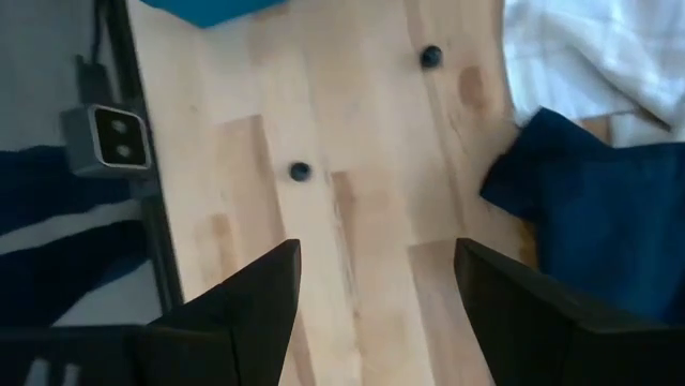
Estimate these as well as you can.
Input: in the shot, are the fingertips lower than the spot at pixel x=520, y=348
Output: No.
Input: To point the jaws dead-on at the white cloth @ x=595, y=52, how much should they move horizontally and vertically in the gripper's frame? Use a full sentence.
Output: Aligning the claw with the white cloth @ x=595, y=52 in the gripper frame takes 14.8 cm right and 6.3 cm up.
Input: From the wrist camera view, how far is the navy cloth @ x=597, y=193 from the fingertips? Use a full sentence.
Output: Measured at the fingertips, my distance to the navy cloth @ x=597, y=193 is 15.2 cm.
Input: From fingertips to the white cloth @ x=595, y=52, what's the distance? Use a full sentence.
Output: The white cloth @ x=595, y=52 lies roughly 21.6 cm from the fingertips.
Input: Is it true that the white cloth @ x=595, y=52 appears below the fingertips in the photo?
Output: No.
